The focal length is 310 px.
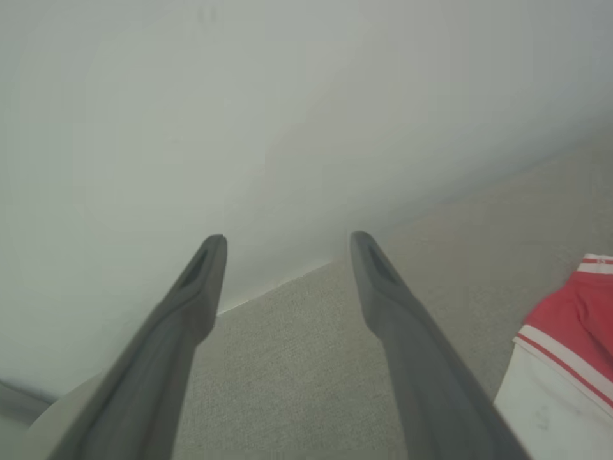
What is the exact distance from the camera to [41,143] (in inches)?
13.59

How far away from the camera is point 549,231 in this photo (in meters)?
0.294

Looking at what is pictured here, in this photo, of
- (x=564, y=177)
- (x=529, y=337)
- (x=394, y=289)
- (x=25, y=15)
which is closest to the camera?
(x=394, y=289)

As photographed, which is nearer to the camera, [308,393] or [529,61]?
[308,393]

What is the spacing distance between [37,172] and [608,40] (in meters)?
0.827

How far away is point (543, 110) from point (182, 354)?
639mm

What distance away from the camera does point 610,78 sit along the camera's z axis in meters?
0.492

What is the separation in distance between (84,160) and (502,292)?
18.46 inches

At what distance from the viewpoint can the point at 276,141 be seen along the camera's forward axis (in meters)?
0.417

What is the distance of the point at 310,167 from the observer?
1.492 ft

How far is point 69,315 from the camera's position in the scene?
509mm

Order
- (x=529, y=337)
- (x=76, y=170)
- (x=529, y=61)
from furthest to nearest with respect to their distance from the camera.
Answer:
(x=529, y=61)
(x=76, y=170)
(x=529, y=337)

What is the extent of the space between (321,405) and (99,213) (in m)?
0.372

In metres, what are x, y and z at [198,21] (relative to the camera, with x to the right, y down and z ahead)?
(-0.114, -0.220, 0.316)

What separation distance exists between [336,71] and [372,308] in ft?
1.215

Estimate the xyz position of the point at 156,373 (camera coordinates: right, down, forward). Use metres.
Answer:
(-0.030, 0.029, 0.063)

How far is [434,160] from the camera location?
0.505m

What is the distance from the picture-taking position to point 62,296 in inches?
19.01

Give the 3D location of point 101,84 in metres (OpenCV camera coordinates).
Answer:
(-0.224, -0.159, 0.327)

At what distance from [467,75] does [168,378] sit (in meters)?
0.507

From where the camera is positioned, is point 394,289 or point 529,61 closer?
point 394,289

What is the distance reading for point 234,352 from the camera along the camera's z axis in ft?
1.028

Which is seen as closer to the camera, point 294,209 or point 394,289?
point 394,289
